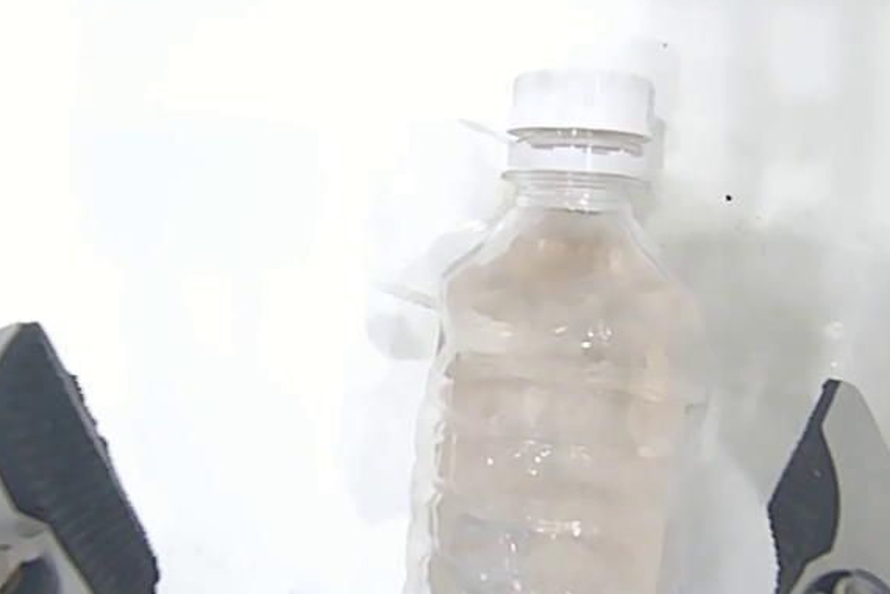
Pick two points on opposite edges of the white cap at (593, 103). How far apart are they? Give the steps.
Actual span ≈ 2.8 cm
Endpoints: (512, 99), (651, 106)
Span in the image = √((651 - 512)² + (106 - 99)²) = 139 px
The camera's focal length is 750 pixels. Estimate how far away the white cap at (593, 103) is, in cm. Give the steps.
Distance = focal length · actual span / span in the image = 750 · 2.8 / 139 = 15.1 cm
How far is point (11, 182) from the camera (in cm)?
21.9
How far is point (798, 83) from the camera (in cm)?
17.7
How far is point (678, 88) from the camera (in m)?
0.182
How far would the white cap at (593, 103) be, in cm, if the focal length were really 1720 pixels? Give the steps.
Distance = focal length · actual span / span in the image = 1720 · 2.8 / 139 = 34.6 cm
